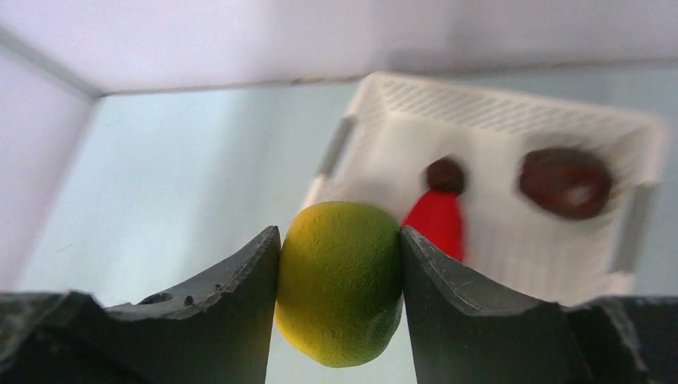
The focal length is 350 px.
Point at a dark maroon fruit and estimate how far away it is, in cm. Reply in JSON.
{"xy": [566, 178], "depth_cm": 31.6}
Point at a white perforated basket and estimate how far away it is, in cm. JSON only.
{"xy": [417, 119], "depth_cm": 46.1}
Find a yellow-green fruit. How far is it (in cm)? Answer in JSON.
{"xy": [340, 275], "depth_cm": 12.4}
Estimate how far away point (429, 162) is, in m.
0.438
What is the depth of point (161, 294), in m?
0.080
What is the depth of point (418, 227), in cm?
35.3
